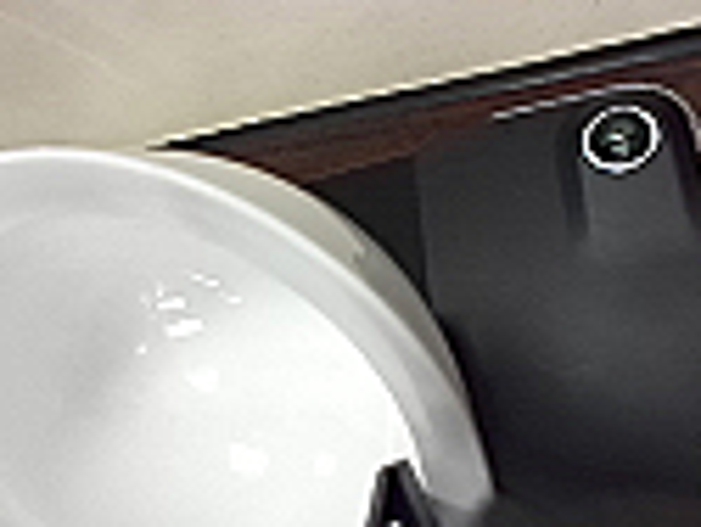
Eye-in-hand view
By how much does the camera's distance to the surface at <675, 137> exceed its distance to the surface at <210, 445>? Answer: 0.208 m
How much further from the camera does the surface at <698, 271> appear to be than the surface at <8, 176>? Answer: 0.230 m
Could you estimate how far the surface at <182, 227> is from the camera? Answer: 0.136 m
